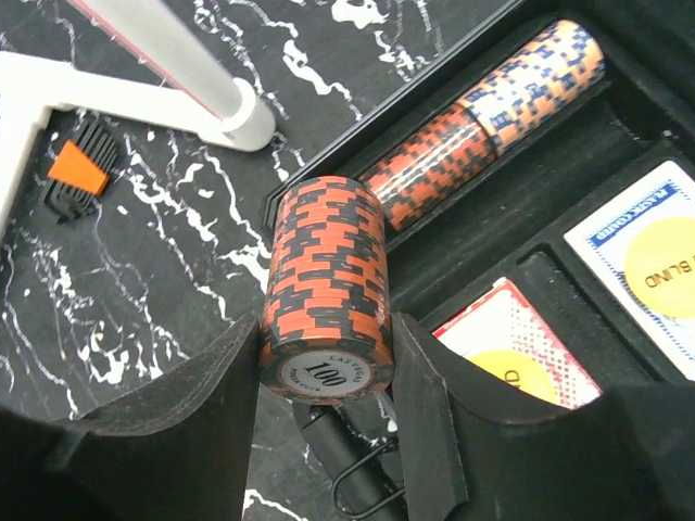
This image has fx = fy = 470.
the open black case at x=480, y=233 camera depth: 276 mm
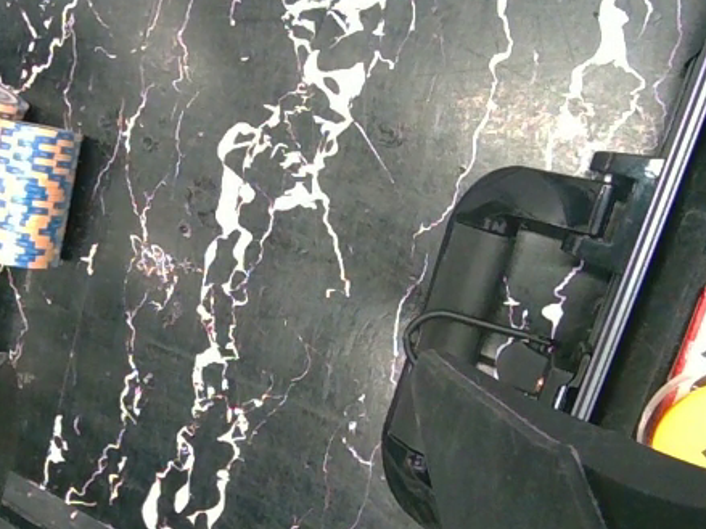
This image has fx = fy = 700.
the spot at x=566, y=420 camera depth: 106 mm
